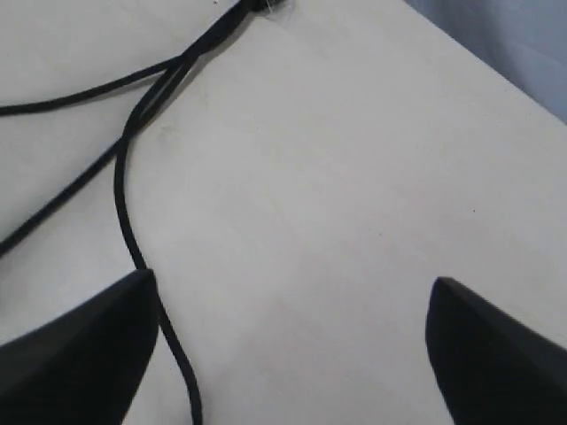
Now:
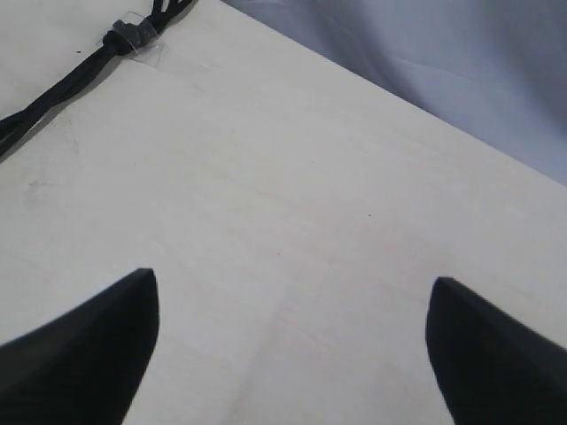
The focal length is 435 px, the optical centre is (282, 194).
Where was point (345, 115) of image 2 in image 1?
[465, 103]
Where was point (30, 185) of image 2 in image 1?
[167, 132]
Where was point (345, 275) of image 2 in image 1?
[445, 267]
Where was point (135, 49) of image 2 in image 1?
[269, 5]
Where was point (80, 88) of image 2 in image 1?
[216, 43]
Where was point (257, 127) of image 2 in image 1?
[376, 104]
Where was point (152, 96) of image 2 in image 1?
[280, 58]
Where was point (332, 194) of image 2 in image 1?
[442, 183]
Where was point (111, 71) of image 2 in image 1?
[244, 27]
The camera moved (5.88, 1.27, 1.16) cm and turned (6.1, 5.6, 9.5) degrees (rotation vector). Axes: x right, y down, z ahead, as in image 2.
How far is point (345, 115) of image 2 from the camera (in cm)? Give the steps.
Match in image 1: (465, 103)
Lens distortion: small
With the camera's turn undone = (465, 103) rotated by (-6.1, -5.6, -9.5) degrees = (401, 129)
Disparity in x = 401 - 345 = 56 px
Pixels from centre = 401 - 282 = 119 px
Depth = (focal length * move right - pixels from centre * move ahead) / disparity = (435 * 5.88 - 119 * 1.16) / 56 = (2557.8 - 138.04) / 56 = 2419.76 / 56 = 43.2 cm
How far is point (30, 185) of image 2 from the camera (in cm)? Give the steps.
Match in image 1: (167, 132)
Lens distortion: small
With the camera's turn undone = (167, 132) rotated by (-6.1, -5.6, -9.5) degrees = (116, 201)
Disparity in x = 116 - 30 = 86 px
Pixels from centre = 116 - 282 = -166 px
Depth = (focal length * move right - pixels from centre * move ahead) / disparity = (435 * 5.88 - (-166) * 1.16) / 86 = (2557.8 - (-192.56)) / 86 = 2750.36 / 86 = 32.0 cm
